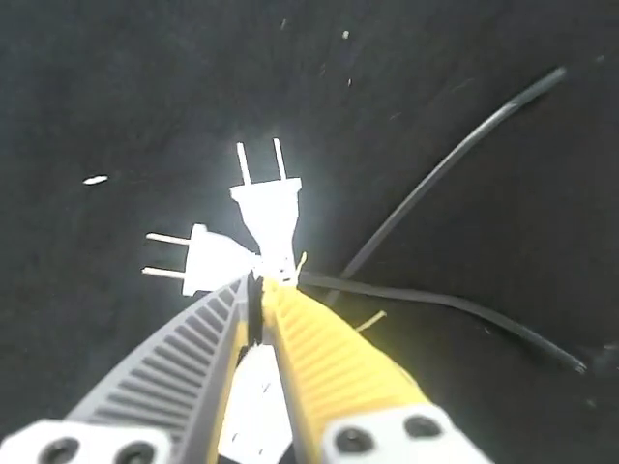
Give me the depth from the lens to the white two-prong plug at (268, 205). 5.9 inches
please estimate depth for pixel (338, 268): 6.2 inches
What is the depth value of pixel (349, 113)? 5.7 inches
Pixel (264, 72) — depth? 5.5 inches
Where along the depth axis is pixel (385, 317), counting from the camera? 6.5 inches
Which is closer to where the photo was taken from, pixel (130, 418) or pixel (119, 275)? pixel (130, 418)
